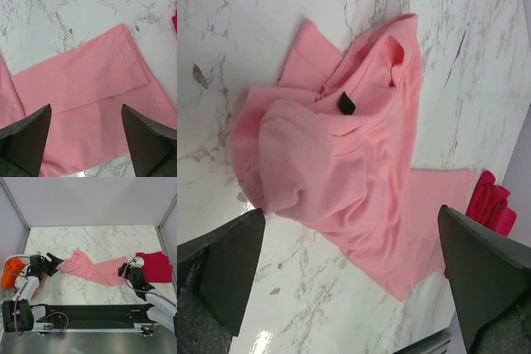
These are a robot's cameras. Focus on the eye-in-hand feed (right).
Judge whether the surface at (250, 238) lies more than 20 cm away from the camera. Nope.
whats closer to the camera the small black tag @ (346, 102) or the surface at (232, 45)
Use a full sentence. In the comparison between the small black tag @ (346, 102) and the surface at (232, 45), the closer to the camera is the surface at (232, 45).
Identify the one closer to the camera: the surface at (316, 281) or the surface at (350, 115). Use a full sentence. Between the surface at (316, 281) and the surface at (350, 115), the one closer to the camera is the surface at (350, 115).
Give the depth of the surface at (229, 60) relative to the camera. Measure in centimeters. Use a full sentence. Along the camera's viewing axis, the surface at (229, 60) is 18.9 cm out.
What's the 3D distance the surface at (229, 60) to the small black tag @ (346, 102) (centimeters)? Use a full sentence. distance from the surface at (229, 60) to the small black tag @ (346, 102) is roughly 9.6 cm
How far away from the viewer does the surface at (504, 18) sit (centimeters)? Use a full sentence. Measured from the camera, the surface at (504, 18) is 52.2 cm away.
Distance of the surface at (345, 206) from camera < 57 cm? Yep.
